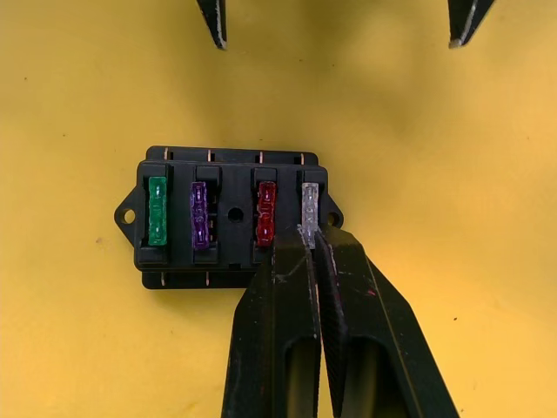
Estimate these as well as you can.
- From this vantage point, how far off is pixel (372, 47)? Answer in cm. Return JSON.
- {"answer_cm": 14.3}
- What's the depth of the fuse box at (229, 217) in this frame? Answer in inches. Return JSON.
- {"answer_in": 4.4}
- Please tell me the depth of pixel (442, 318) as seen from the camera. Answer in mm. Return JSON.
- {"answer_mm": 135}
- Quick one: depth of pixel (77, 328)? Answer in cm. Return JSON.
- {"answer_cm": 11.9}
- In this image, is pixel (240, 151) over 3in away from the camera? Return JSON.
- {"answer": true}
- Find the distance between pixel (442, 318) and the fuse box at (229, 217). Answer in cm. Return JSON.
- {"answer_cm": 9.4}
